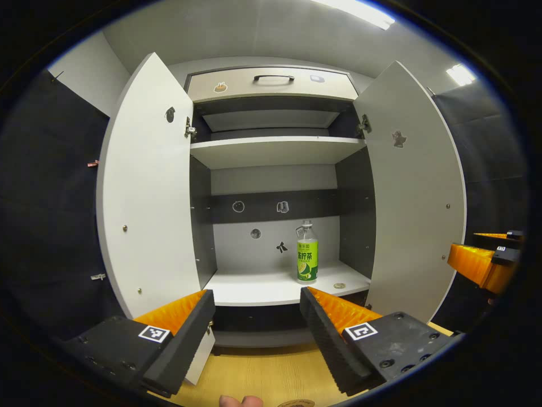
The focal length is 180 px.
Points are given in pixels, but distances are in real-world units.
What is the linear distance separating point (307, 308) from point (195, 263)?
0.382m

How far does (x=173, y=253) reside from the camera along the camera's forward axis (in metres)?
0.284

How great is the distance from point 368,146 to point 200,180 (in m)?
0.505

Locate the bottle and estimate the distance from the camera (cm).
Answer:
(306, 252), 48.6 cm

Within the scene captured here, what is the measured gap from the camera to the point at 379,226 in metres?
0.401

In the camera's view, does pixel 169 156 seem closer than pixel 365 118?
Yes

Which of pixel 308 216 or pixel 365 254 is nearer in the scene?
pixel 365 254

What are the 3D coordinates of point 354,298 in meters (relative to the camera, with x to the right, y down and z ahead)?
(0.285, 0.351, 0.476)

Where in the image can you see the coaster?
(297, 403)

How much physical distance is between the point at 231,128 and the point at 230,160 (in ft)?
0.616

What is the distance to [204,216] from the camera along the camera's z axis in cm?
54.9

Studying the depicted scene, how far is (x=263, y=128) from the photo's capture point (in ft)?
2.180

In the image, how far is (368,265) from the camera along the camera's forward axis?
1.484 feet

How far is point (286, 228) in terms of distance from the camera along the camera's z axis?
2.195 ft

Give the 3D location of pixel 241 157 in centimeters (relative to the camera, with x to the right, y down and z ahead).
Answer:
(-9.0, -16.3, 53.9)

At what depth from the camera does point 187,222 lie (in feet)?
1.210

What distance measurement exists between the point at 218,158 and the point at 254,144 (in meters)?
0.148

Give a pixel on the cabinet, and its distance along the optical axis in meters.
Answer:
(270, 186), 0.672 meters

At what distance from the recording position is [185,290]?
0.299 metres

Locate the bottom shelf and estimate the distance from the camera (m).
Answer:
[256, 285], 0.501 m

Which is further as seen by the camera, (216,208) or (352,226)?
(216,208)
